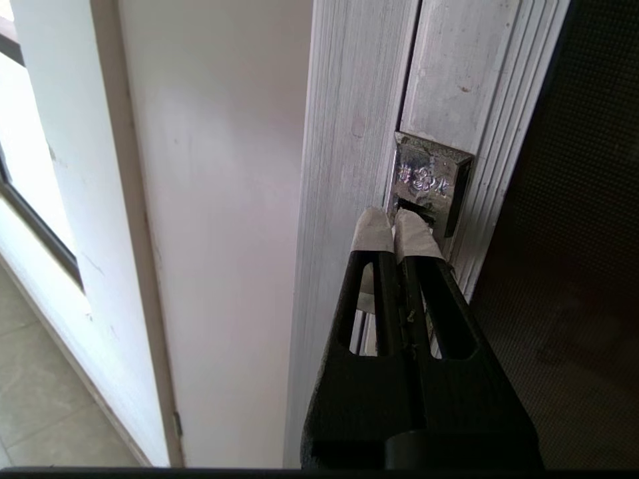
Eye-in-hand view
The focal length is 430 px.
Checking pixel (30,140) against pixel (51,142), the farther from the camera turns out to be pixel (30,140).
The camera sees pixel (138,132) at a depth of 29.1 inches.
Pixel (98,232) is at a depth of 38.5 inches.
